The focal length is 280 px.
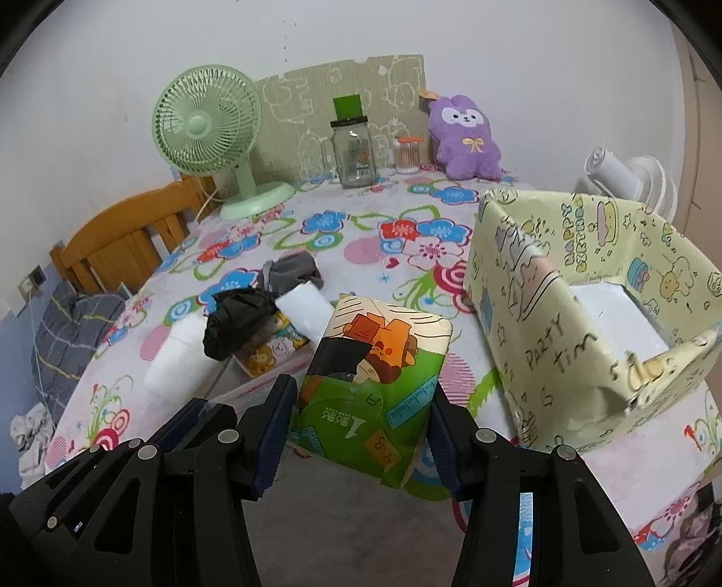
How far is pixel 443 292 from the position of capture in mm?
255

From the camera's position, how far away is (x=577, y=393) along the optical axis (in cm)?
7.8

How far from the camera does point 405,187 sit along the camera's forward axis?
501 millimetres

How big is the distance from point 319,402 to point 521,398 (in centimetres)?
10.8

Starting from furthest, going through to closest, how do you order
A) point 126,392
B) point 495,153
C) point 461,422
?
1. point 495,153
2. point 126,392
3. point 461,422

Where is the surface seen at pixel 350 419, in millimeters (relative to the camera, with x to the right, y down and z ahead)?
(-4, 45, 95)

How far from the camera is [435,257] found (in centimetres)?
30.1

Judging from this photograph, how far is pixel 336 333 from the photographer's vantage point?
0.387 feet

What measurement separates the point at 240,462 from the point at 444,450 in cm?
6.4

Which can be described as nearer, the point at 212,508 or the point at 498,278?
the point at 212,508

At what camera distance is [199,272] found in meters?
0.372

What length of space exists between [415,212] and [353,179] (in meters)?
0.186

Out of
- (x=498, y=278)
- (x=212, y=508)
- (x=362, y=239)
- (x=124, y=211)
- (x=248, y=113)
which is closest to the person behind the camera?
(x=212, y=508)

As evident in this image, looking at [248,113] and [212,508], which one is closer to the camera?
[212,508]

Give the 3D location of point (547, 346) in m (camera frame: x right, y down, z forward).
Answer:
(0.080, 0.021, 0.101)

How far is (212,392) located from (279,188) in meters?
0.487

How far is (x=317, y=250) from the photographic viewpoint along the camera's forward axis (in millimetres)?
353

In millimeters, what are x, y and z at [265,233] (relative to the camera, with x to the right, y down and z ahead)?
(-153, -97, 433)

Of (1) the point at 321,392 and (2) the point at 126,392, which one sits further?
(2) the point at 126,392

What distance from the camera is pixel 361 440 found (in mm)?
91

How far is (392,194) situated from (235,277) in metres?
0.301

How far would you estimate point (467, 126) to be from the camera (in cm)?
47.6

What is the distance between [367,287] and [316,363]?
0.559 feet
